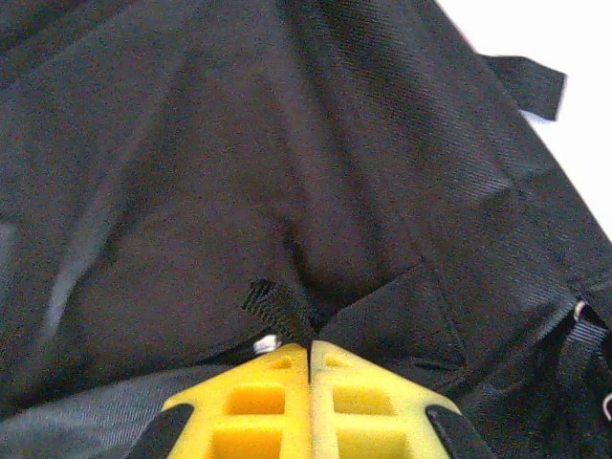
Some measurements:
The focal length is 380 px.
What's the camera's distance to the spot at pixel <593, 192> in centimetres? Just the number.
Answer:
17.9
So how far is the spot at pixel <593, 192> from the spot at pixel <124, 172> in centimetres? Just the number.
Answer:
22.4
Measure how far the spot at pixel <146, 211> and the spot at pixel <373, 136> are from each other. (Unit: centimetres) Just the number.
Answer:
10.9
